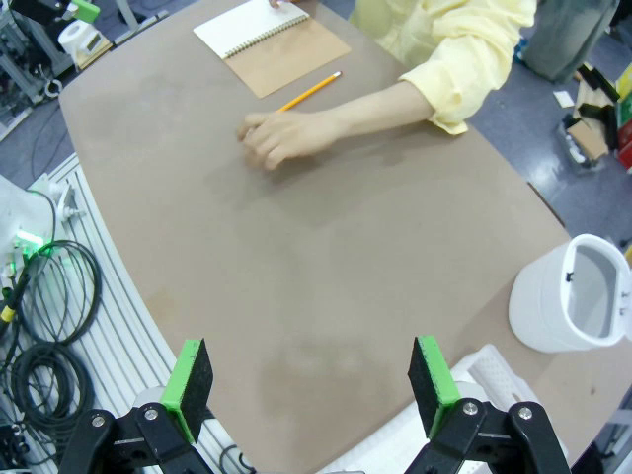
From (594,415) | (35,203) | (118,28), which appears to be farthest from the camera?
(118,28)

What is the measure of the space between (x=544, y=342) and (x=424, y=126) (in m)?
0.382

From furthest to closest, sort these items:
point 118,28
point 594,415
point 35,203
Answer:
point 118,28, point 35,203, point 594,415

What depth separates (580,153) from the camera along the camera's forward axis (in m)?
1.458

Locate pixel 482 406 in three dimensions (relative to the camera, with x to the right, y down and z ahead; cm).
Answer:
(4.8, 4.6, 8.8)

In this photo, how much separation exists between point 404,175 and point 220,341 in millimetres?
359

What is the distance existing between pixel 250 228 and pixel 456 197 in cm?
31.2

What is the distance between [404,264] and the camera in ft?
1.596

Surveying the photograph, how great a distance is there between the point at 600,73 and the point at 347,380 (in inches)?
106.01

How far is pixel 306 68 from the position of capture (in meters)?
0.596

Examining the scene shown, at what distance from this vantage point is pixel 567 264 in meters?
0.344

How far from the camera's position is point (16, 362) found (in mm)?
544

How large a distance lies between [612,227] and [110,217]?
213.5cm

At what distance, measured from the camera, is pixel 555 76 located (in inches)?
66.92

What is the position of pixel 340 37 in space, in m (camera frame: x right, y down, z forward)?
(0.047, -0.412, 0.624)

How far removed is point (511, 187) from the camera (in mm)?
522

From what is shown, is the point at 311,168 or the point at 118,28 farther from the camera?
the point at 118,28

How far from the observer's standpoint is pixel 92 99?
0.602m

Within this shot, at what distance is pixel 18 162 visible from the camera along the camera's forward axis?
162.3cm

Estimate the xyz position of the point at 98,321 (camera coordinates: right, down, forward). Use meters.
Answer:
(-0.432, 0.149, 0.610)

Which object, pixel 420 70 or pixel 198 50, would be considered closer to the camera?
pixel 420 70

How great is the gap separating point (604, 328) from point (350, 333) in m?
0.354

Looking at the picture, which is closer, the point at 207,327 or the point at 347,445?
the point at 347,445
